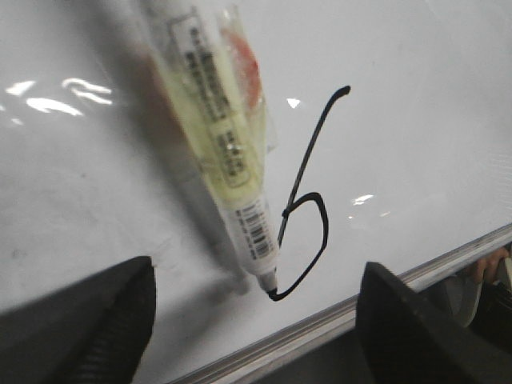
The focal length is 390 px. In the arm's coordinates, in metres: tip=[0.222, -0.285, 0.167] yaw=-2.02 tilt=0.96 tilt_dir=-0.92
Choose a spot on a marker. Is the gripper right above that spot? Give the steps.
Marker: pixel (193, 40)
Going straight down, the gripper lands at: (177, 308)
Gap right in the picture ~ -0.035 m (measured in the arm's xy plane; from this camera angle, the point appears right of the landing spot)
Gap up in the picture ~ 0.062 m
Picture right, in the arm's axes = (cos(yaw), sin(yaw)) = (cos(-2.02), sin(-2.02)) = (-0.434, -0.901)
Picture up, in the arm's axes = (-sin(yaw), cos(yaw)) = (0.901, -0.434)
Move = gap right * picture right + gap up * picture up = -0.035 * (-0.434, -0.901) + 0.062 * (0.901, -0.434) = (0.071, 0.005) m
New position = tip + move = (0.222, -0.285) + (0.071, 0.005) = (0.293, -0.280) m
Length of the move = sqrt(0.071**2 + 0.005**2) = 0.071 m
Lined up (within 0.02 m)? 0.071 >= 0.02, so no
